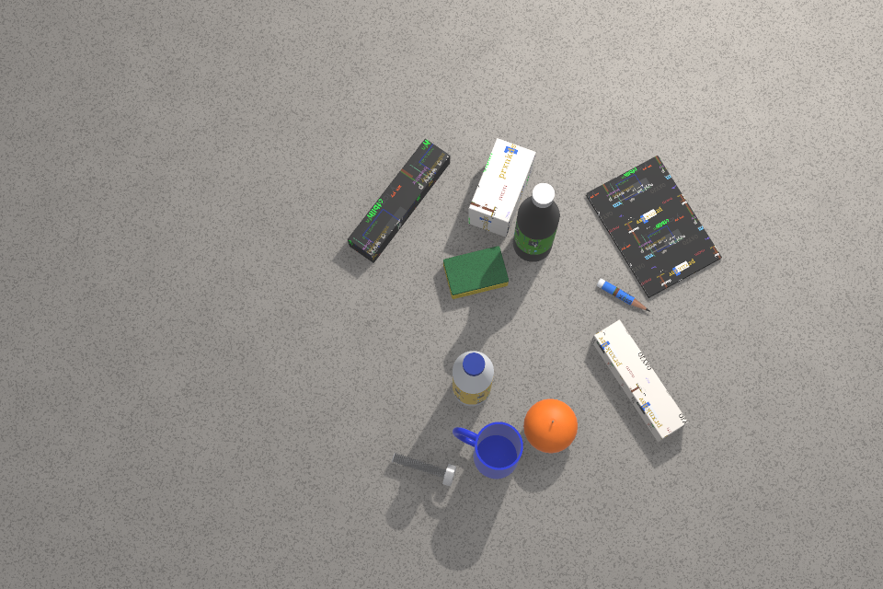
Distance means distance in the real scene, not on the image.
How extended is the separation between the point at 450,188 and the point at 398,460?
0.429m

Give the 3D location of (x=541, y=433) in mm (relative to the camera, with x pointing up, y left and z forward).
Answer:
(-196, -141, 1781)

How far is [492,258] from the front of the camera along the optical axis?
6.180 feet

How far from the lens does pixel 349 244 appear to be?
6.261ft

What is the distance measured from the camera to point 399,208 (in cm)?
189.6

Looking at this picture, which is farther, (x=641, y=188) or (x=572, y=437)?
(x=641, y=188)

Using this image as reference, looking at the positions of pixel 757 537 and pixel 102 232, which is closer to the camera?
pixel 757 537

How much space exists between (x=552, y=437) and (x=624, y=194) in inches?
15.92

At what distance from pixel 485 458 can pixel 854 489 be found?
53.7 centimetres

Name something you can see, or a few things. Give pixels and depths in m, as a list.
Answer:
- marker (620, 294): 1.885 m
- bolt (427, 467): 1.815 m

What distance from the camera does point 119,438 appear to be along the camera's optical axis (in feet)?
6.067

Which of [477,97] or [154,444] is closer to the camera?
[154,444]

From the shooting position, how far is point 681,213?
1920 millimetres

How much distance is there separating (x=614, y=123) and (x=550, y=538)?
64.7 cm

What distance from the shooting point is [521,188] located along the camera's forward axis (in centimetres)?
186.3

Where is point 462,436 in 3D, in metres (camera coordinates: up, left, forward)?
(-0.204, -0.030, 1.807)

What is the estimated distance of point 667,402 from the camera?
1.817 m

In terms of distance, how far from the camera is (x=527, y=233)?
1786 mm
